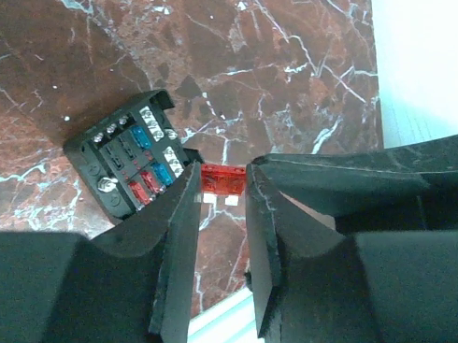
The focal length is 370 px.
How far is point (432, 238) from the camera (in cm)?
3.5
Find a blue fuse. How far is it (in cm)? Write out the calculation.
Location: (141, 137)
Opposite edges: (133, 126), (147, 148)
Size in the image = sqrt((147 - 133)^2 + (148 - 126)^2) = 26 px
Real size: about 2.1 cm
Depth = focal length * real size / size in the image = 370 * 2.1 / 26 = 29.9 cm
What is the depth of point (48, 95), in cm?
26.7
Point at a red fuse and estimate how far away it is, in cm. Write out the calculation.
Location: (221, 179)
Opposite edges: (223, 165), (223, 194)
Size in the image = 194 - 165 = 29 px
Real size: about 1.2 cm
Depth = focal length * real size / size in the image = 370 * 1.2 / 29 = 15.3 cm
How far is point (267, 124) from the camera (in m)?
0.44
